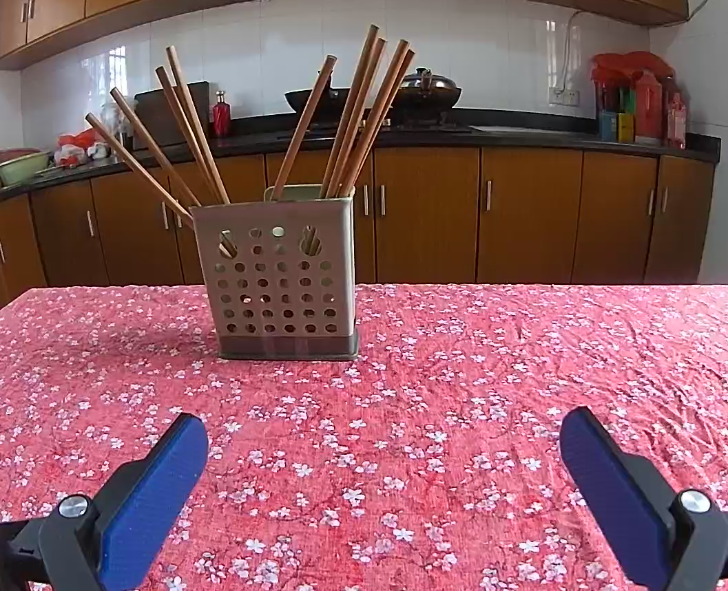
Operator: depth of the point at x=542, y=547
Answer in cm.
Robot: The point at x=542, y=547 sits about 18.7 centimeters away.
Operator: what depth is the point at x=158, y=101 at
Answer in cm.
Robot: Roughly 177.6 centimeters from the viewpoint.
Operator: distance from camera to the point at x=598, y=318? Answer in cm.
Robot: Roughly 42.8 centimeters.
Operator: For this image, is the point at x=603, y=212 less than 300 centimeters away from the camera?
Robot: Yes.
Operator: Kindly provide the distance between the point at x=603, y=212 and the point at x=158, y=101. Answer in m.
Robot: That's roughly 2.099 meters.
